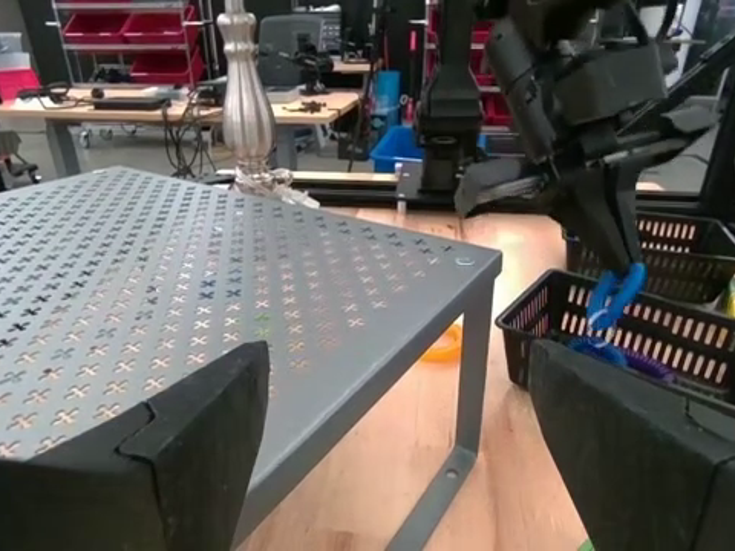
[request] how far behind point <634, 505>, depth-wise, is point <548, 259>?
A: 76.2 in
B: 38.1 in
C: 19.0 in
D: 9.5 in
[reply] C
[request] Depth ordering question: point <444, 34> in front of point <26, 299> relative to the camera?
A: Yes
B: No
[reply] B
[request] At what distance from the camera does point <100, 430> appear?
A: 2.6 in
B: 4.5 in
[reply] A
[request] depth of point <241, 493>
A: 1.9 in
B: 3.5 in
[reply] B
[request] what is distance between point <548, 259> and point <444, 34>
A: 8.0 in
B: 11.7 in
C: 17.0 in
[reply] B
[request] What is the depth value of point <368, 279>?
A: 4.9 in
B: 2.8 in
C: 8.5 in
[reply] C
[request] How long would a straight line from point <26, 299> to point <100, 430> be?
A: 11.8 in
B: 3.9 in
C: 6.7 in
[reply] C
